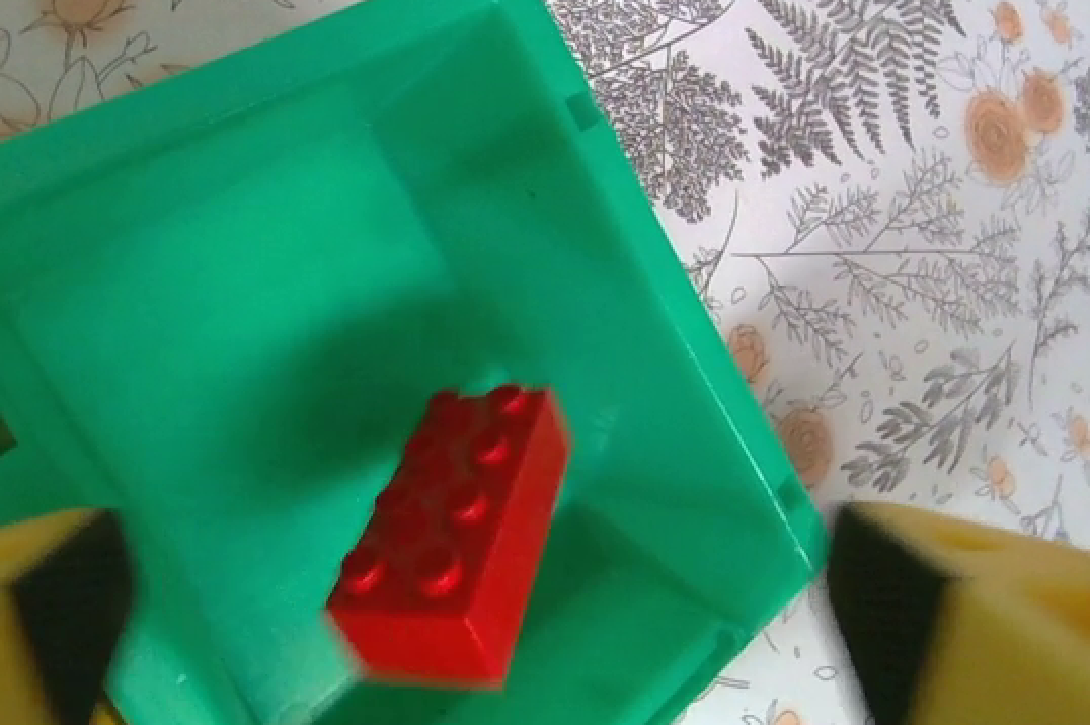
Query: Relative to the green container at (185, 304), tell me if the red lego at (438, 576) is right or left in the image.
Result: right
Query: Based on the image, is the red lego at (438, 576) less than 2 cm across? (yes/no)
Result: no
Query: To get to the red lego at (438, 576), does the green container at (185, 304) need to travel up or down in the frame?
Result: down
